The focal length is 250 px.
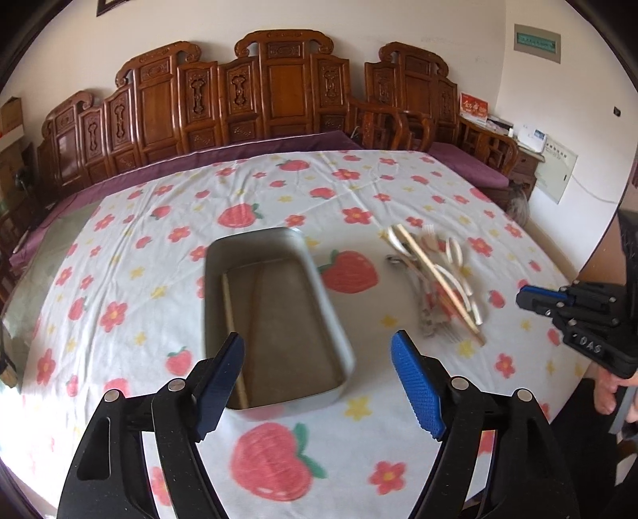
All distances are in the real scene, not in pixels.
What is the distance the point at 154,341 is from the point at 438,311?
35.6cm

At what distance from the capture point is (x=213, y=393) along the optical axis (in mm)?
77

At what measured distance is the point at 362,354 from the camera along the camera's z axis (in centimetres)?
24.7

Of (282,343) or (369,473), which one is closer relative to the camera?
(369,473)

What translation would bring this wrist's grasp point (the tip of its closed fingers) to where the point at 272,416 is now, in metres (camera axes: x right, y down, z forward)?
(-0.041, 0.094, 0.058)

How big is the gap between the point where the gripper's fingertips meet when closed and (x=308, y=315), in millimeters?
150

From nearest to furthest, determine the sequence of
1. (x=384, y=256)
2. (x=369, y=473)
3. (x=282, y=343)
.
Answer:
1. (x=369, y=473)
2. (x=282, y=343)
3. (x=384, y=256)

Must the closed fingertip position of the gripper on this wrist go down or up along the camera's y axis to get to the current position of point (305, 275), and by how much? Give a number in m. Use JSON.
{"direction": "up", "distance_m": 0.030}

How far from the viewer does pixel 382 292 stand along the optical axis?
30.7 centimetres

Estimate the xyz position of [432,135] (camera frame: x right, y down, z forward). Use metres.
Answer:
(0.436, -0.524, 0.766)

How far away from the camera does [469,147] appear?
122.6cm

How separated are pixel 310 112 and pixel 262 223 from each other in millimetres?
1033

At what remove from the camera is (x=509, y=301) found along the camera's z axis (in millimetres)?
297

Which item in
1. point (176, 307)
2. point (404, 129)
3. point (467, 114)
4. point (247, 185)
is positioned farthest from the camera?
point (467, 114)

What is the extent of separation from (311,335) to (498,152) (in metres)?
1.509

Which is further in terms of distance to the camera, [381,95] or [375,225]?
[381,95]

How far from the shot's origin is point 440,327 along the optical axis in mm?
270

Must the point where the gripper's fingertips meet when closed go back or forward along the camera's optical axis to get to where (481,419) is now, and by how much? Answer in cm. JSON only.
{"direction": "back", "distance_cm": 7.8}

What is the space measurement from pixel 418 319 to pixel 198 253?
328 millimetres

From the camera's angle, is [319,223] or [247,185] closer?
[319,223]

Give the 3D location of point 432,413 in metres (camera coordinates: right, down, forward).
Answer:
(0.039, 0.048, 0.067)

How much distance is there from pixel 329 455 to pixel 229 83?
1.426m

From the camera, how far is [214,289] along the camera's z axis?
27.3 centimetres

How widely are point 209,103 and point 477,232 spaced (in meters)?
1.287

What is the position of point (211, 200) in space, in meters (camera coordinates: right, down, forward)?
(-0.221, -0.147, 0.459)

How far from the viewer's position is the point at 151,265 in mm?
328

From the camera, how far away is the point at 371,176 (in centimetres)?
55.4
